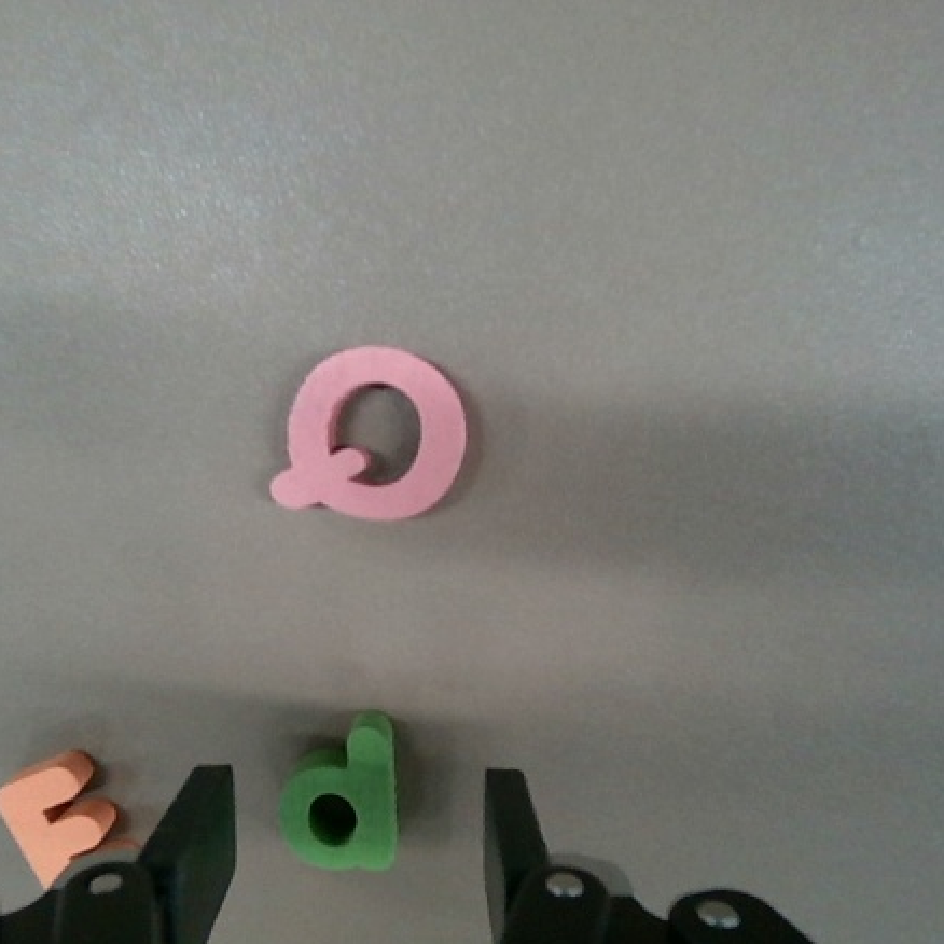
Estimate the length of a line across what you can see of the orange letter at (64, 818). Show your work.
Actual size ≈ 2.1 cm
Endpoints: (34, 768), (84, 851)
Apparent size = √((84 − 34)² + (851 − 768)²) = 97 px
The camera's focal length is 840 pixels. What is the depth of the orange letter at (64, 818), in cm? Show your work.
Distance from the camera = focal length × actual size ÷ apparent size = 840 × 2.1 ÷ 97 = 18.2 cm
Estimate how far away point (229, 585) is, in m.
0.171
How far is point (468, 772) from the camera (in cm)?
17.5
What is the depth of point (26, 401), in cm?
16.6
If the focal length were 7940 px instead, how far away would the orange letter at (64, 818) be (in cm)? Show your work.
Distance from the camera = focal length × actual size ÷ apparent size = 7940 × 2.1 ÷ 97 = 171.9 cm
